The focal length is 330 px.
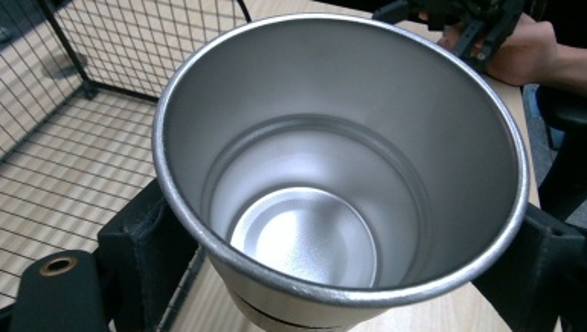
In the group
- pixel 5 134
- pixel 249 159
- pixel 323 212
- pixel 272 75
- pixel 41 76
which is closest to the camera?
pixel 272 75

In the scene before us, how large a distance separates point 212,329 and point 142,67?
0.970ft

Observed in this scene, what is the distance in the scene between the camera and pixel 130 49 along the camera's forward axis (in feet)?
1.33

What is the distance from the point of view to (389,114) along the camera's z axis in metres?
0.10

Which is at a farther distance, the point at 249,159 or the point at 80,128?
the point at 80,128

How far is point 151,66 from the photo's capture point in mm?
369

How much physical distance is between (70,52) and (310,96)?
336 millimetres

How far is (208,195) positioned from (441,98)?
0.07m

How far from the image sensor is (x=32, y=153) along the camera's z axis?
0.991 feet

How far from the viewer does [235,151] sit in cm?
9.9

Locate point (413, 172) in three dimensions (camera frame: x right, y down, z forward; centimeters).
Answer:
(3.4, 0.2, 9.5)

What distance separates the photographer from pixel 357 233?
130 millimetres

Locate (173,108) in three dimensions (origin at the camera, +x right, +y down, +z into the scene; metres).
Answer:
(-0.023, -0.011, 0.063)

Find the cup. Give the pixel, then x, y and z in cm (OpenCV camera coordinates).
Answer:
[310,233], at (0.7, 2.7, 13.2)

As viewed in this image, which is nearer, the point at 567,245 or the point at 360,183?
the point at 567,245

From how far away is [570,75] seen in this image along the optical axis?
14.66 inches

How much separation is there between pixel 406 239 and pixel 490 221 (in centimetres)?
3.7

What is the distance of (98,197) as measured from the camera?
0.917ft
